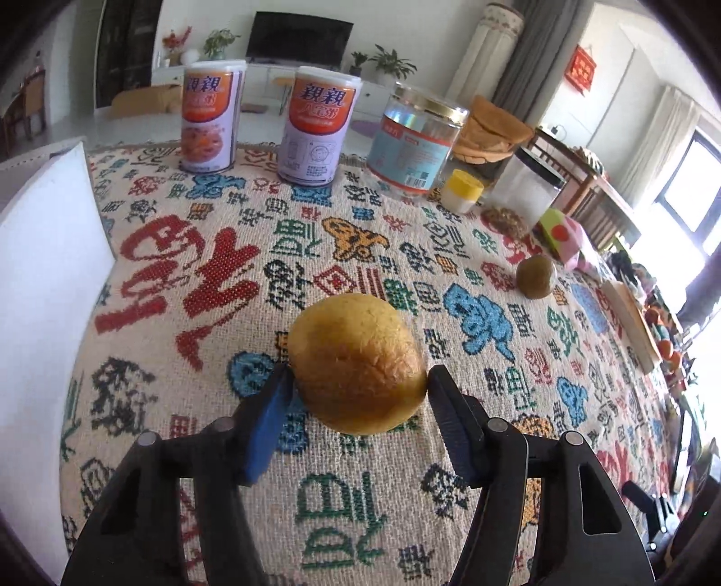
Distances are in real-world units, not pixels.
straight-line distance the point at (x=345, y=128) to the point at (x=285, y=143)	60 mm
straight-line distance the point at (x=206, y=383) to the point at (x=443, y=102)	318 mm
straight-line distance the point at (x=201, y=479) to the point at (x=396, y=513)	108 mm
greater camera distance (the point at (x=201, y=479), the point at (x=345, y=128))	the point at (x=345, y=128)
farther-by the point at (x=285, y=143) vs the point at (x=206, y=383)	107 mm
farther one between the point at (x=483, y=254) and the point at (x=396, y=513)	the point at (x=483, y=254)
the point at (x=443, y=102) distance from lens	228 mm
